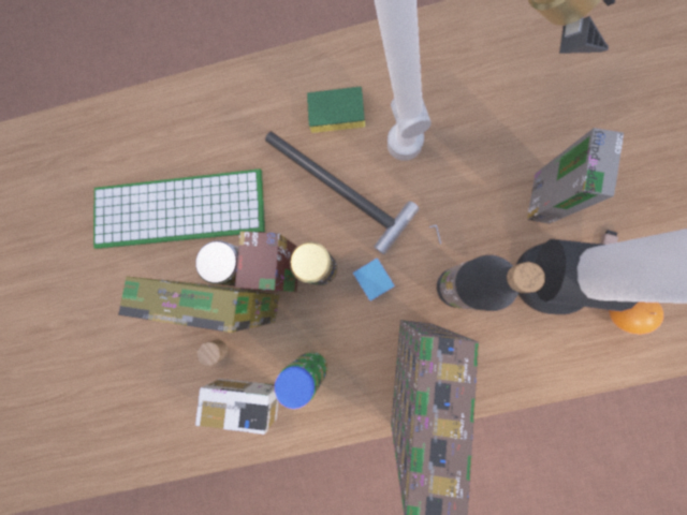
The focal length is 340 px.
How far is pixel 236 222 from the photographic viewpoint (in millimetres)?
680

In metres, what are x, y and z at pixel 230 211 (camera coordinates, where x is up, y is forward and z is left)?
(0.091, 0.687, 0.226)

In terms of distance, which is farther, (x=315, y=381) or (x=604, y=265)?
(x=315, y=381)

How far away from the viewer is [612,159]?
0.476m

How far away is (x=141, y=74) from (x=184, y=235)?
136.2 centimetres

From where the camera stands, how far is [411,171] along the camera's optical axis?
0.680 m

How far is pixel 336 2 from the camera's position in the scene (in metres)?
1.557

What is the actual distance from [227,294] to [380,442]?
1.115 meters

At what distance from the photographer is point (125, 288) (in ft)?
1.564

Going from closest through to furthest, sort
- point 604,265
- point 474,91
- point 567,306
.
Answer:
point 604,265 < point 567,306 < point 474,91

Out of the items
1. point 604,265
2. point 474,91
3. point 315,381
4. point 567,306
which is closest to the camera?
point 604,265

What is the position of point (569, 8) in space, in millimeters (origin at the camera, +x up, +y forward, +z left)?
(298, 411, -270)

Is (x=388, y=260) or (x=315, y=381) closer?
(x=315, y=381)

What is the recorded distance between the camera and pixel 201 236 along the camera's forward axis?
686 mm

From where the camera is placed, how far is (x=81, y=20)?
1660mm

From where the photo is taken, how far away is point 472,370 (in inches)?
14.02

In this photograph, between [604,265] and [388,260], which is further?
[388,260]

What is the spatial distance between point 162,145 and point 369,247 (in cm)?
49.2

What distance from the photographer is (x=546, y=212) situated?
0.590m

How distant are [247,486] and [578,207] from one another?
145.5 centimetres

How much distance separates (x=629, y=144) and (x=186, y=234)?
874 mm

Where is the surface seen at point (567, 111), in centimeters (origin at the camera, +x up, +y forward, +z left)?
(28.5, 66.9, -43.5)

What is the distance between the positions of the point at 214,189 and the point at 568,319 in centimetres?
71.6
